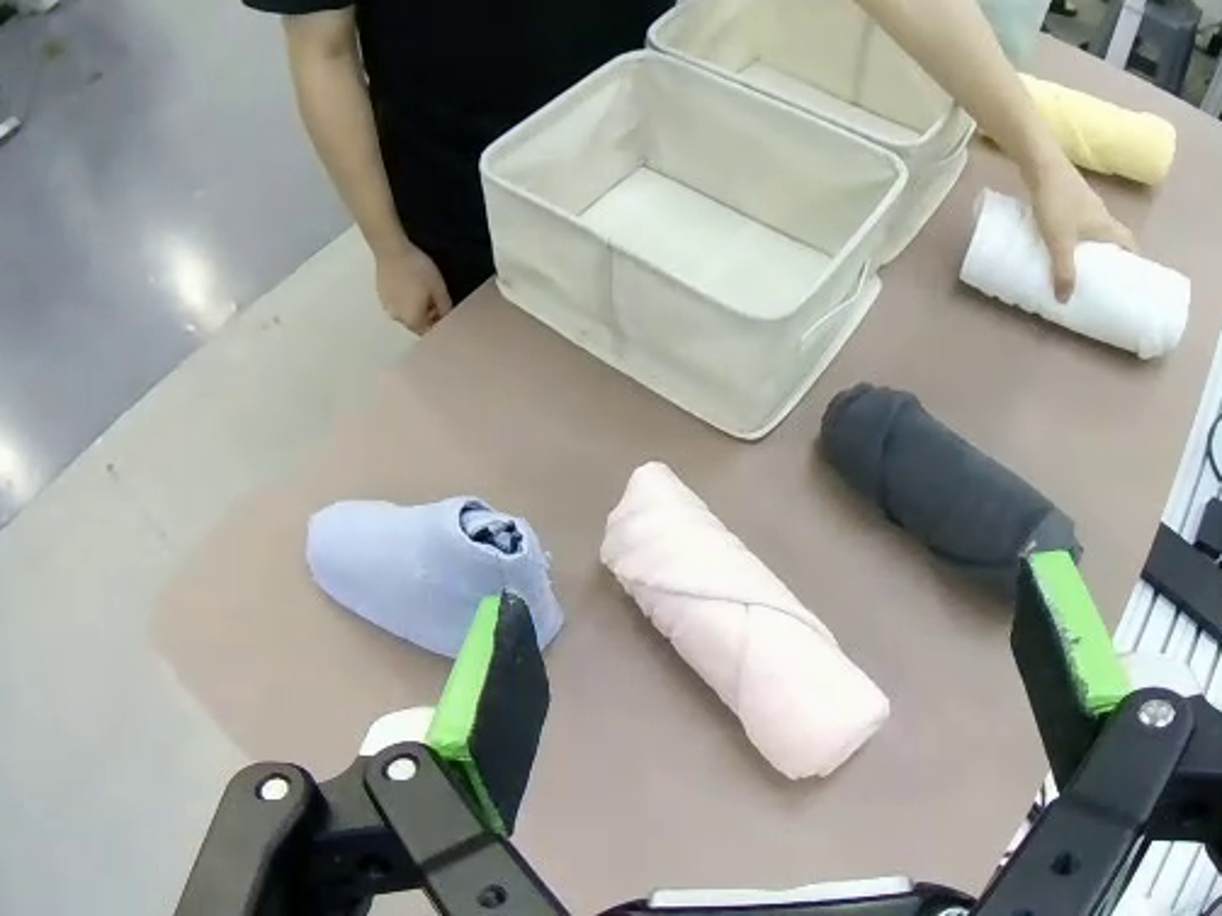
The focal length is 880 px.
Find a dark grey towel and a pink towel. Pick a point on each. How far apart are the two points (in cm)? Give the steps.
Dark grey towel: at (980, 516), depth ≈ 56.0 cm
Pink towel: at (730, 618), depth ≈ 51.0 cm
Offset across the image ≈ 17.8 cm
Depth offset = 56.0 - 51.0 = 5.0 cm
Total distance = √(offset across the image² + depth offset²) = √(17.8² + 5.0²) = 18.5 cm
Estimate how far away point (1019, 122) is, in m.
0.678
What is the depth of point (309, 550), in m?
0.566
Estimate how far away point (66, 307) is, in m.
1.858
